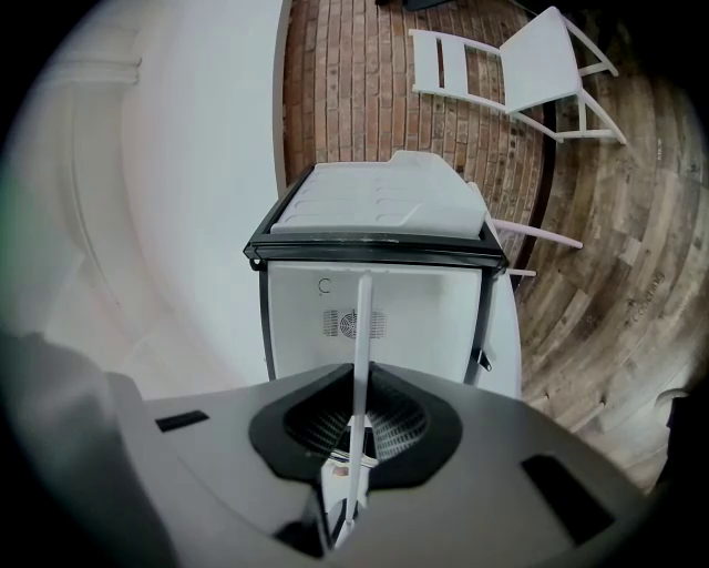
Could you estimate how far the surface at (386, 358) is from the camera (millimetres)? 524 millimetres.
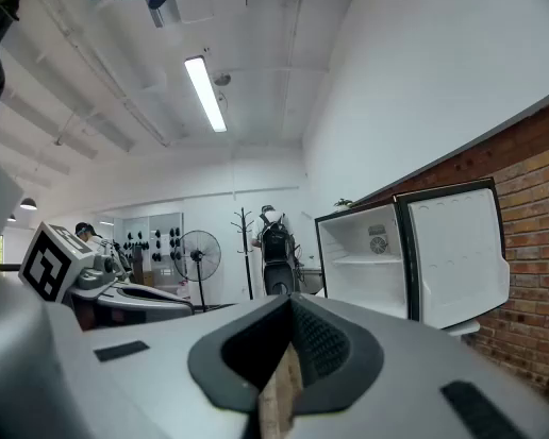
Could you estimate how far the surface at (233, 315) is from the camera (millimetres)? 69 millimetres.
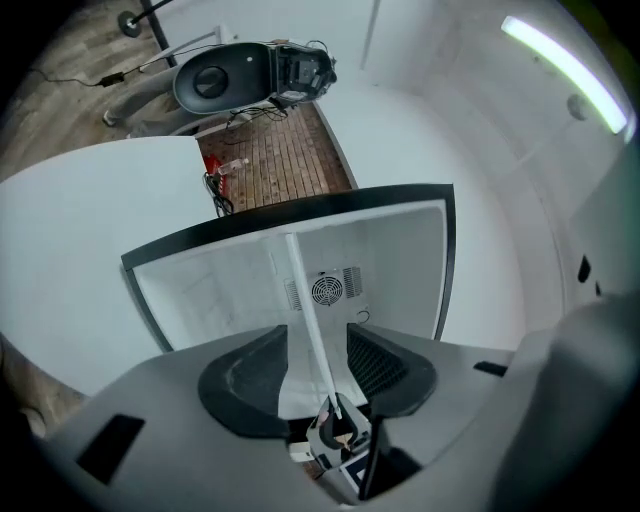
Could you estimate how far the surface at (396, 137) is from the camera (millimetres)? 1053 millimetres.
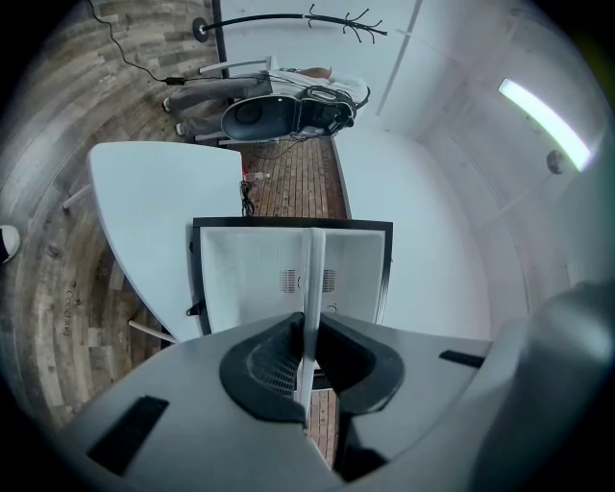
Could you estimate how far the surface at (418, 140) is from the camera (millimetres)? 1758 millimetres.
